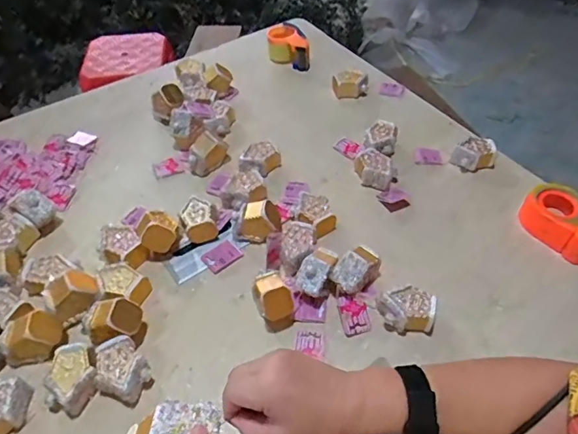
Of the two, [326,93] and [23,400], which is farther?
[326,93]

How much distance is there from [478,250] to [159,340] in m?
0.554

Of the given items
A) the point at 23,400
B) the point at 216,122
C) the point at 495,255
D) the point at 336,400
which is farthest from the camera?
the point at 216,122

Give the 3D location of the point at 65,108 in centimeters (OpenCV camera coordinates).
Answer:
(-49.3, -24.2, 104.8)

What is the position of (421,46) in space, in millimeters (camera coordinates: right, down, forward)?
(755, -972, 2570)

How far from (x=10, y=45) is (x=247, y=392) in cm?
228.8

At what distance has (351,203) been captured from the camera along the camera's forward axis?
87.1cm

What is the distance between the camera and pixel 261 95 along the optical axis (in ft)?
3.665

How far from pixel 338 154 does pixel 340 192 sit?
0.369 ft

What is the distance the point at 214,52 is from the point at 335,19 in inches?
58.71

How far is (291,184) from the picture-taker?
91.3 centimetres

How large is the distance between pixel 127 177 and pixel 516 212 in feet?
2.498

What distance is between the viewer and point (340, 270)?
0.724 meters

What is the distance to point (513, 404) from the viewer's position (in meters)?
0.383

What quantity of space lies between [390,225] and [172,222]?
0.390 metres

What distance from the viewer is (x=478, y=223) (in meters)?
0.834

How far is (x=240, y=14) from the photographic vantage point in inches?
89.15

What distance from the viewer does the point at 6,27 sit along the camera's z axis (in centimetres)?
206.4

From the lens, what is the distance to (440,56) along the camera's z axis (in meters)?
2.671

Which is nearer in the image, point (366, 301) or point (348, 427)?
point (348, 427)

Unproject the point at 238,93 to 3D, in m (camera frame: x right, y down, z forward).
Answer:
(-0.121, -0.297, 1.117)

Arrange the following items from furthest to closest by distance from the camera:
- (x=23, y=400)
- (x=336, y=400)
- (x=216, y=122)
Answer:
1. (x=216, y=122)
2. (x=23, y=400)
3. (x=336, y=400)

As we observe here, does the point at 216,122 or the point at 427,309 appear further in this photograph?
the point at 216,122
